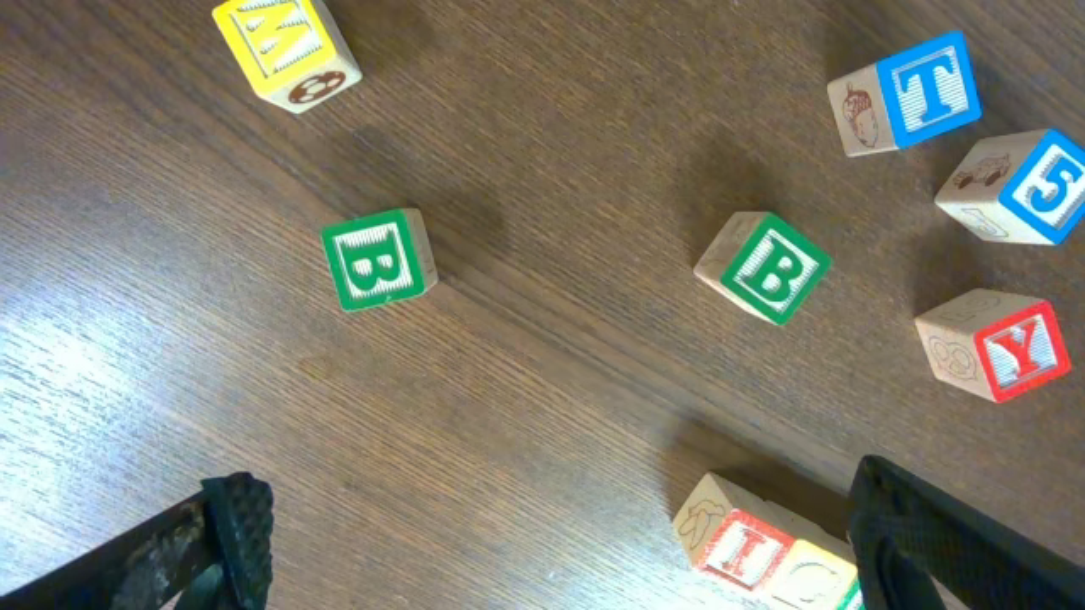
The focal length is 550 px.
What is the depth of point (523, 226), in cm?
21.6
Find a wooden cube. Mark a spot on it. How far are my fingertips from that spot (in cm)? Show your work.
Where the fingertips would meet: at (537, 500), depth ~ 9.5 cm
Wooden cube: at (989, 332), depth ~ 19.9 cm
Ahead = object depth - fingertip depth = 19.9 - 9.5 = 10.4 cm
Right of the fingertips ~ 16.4 cm
Down from the fingertips ~ -2.4 cm
Distance = sqrt(ahead**2 + right**2 + down**2) = sqrt(10.4**2 + 16.4**2 + (-2.4)**2) = 19.6 cm
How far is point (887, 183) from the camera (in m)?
0.218
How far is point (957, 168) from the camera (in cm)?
21.7
